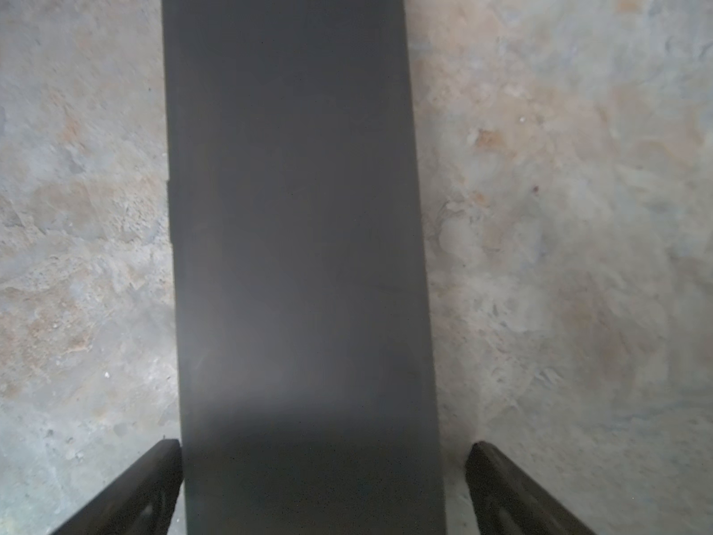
dist pixel (x=617, y=176) to pixel (x=149, y=387) (centimeters): 17.8
measured distance pixel (x=14, y=344) to pixel (x=529, y=60) (centimeters): 21.7
distance between pixel (x=616, y=277) and pixel (x=502, y=499) (centimeters): 7.5
depth reading for pixel (x=485, y=19) (centimeters): 11.5
pixel (x=617, y=176) depth (centimeters): 11.1
depth at pixel (x=149, y=387) (centimeters): 10.3
